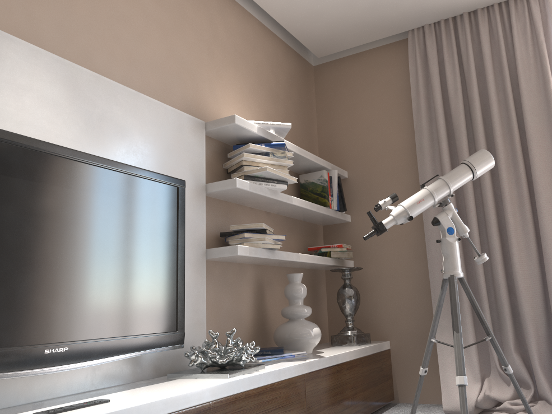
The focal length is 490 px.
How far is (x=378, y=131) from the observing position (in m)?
3.49

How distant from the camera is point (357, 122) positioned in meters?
3.59

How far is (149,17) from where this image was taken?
241cm

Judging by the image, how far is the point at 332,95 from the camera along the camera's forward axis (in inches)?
148

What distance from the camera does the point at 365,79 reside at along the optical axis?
11.9 feet

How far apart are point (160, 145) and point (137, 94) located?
236 millimetres

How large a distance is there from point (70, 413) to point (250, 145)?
149 centimetres

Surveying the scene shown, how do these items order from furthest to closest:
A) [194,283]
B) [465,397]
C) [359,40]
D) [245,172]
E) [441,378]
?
1. [359,40]
2. [441,378]
3. [245,172]
4. [194,283]
5. [465,397]

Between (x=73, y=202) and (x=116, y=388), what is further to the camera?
(x=116, y=388)

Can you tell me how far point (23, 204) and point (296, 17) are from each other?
2.25m

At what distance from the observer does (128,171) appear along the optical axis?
75.3 inches

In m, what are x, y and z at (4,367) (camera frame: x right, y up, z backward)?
(-0.74, -0.44, -1.46)

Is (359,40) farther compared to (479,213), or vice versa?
(359,40)

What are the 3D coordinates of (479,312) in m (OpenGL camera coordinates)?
(1.00, -0.52, -2.33)

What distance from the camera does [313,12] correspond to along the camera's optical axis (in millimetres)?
3168

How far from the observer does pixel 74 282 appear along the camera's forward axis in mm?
1676

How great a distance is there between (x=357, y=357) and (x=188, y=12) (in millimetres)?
2097

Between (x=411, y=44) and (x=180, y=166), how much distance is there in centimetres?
195

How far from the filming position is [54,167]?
167 centimetres

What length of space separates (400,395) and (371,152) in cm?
166

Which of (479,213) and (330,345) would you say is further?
(330,345)

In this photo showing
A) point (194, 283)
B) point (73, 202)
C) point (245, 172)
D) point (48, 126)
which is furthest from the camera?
point (245, 172)

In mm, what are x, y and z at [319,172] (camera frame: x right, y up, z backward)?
(291, 226, -3247)
